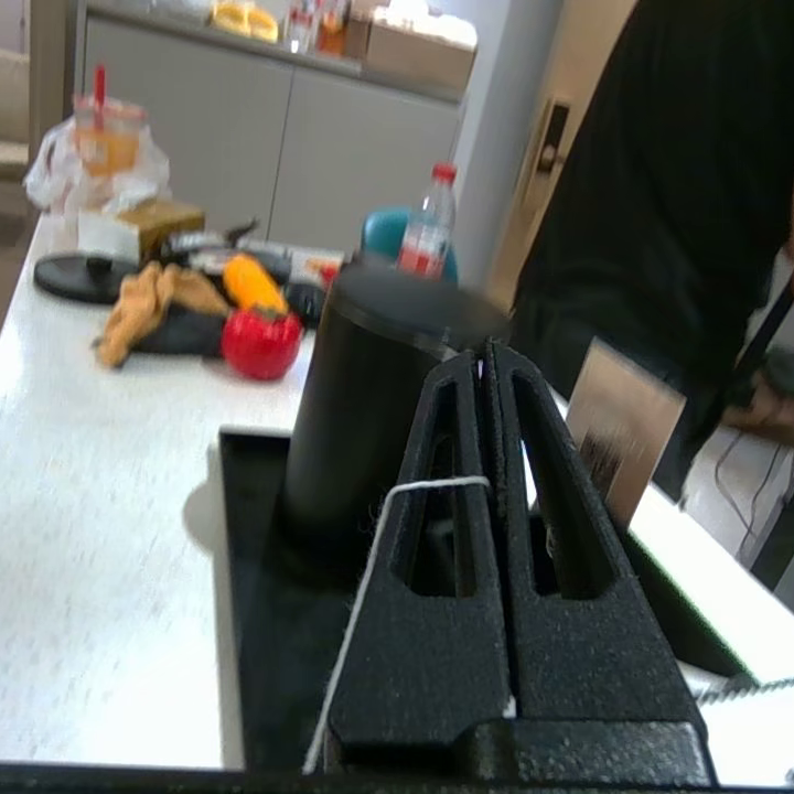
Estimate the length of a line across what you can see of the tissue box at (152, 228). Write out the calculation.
Physical size ≈ 16.0 cm
Edges: (78, 241), (205, 220)
Size in the image = √((205 − 78)² + (241 − 220)²) = 129 px
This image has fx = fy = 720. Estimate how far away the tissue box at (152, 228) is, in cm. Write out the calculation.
Distance from the camera = focal length × physical size ÷ size in the image = 720 × 16.0 ÷ 129 = 89.3 cm
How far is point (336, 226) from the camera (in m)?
2.117
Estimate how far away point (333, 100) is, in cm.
196.7
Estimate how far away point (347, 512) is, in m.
0.433
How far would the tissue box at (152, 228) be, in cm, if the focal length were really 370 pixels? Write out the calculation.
Distance from the camera = focal length × physical size ÷ size in the image = 370 × 16.0 ÷ 129 = 45.9 cm
